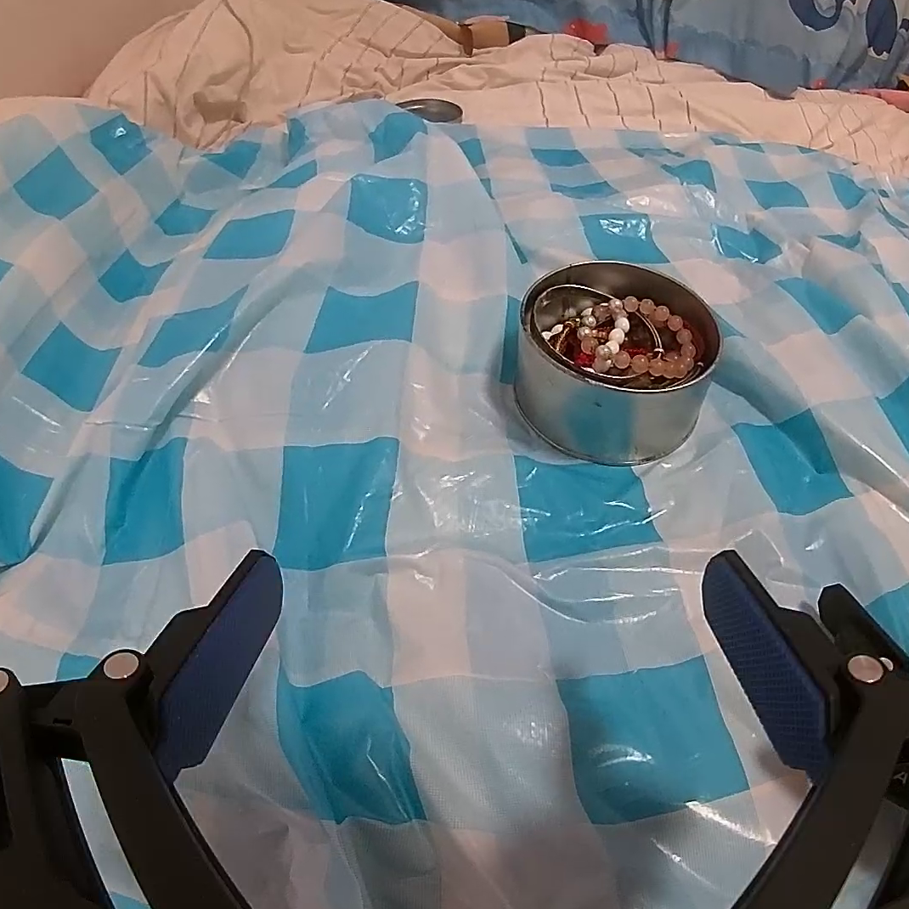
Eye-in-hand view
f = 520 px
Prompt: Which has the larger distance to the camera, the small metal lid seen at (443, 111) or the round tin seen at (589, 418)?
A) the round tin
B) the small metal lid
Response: B) the small metal lid

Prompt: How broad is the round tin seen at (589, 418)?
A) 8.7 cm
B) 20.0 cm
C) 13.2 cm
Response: A) 8.7 cm

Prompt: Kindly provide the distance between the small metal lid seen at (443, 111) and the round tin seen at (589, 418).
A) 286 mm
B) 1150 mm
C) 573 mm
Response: C) 573 mm

